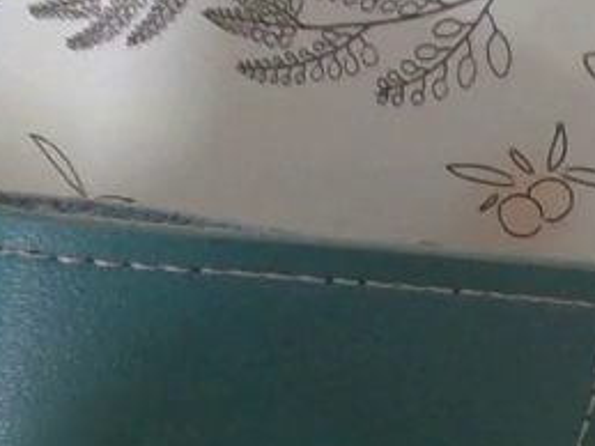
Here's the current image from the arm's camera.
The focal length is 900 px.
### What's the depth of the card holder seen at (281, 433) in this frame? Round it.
Approximately 9 centimetres

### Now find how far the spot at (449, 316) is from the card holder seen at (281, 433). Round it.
Approximately 2 centimetres

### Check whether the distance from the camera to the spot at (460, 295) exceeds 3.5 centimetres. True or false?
True

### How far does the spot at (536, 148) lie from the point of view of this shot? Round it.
Approximately 10 centimetres

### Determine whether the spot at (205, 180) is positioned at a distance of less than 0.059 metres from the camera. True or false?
False

